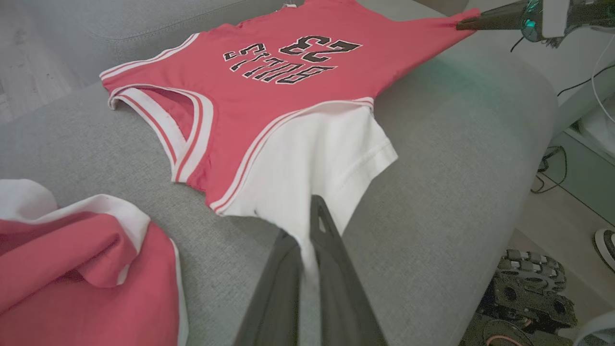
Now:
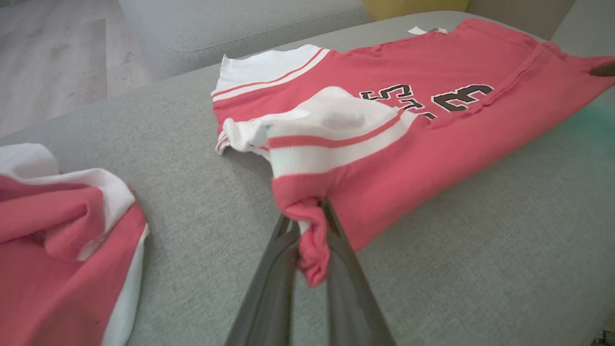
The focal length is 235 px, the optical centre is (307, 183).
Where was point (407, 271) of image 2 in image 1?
[384, 234]
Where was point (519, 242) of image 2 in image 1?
[452, 201]
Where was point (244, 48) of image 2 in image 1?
[183, 32]
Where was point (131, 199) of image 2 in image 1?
[147, 219]
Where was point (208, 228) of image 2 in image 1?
[225, 230]
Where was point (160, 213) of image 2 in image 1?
[174, 226]
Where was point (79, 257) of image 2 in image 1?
[118, 282]
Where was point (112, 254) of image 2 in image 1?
[154, 271]
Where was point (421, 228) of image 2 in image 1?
[389, 202]
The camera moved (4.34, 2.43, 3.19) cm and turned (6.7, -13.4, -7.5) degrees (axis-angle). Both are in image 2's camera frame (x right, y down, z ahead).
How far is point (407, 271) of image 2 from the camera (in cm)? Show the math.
In image 1: (384, 234)
Lens distortion: small
With the camera's turn undone = (384, 234) rotated by (-6.7, 13.4, 7.5) degrees = (445, 287)
Disparity in x = 445 - 407 = 38 px
Pixels from centre = 445 - 307 = 138 px
Depth = (focal length * move right - pixels from centre * move ahead) / disparity = (235 * 4.34 - 138 * 3.19) / 38 = (1019.9 - 440.22) / 38 = 579.68 / 38 = 15.3 cm
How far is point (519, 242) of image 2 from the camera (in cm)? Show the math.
In image 1: (452, 201)
Lens distortion: too large to triangulate
Depth by eye ~ 17.1 cm
